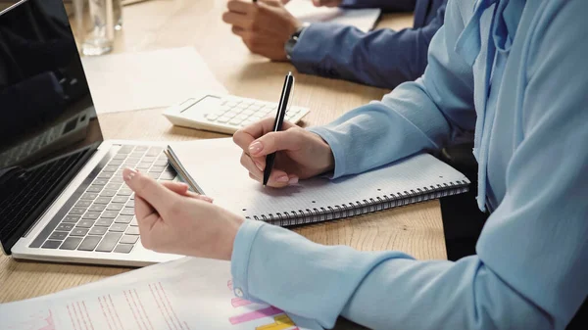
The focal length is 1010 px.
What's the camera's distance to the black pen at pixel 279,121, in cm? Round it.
Estimated at 102 cm.

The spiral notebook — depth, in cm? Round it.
It's about 100 cm away.

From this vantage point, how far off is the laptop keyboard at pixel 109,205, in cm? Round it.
The depth is 99 cm.

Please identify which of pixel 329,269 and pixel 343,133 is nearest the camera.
Pixel 329,269 sits closer.

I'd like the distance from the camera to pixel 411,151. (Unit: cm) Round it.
Roughly 108 cm.

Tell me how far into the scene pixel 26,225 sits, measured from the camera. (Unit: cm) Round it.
Roughly 95 cm from the viewpoint.

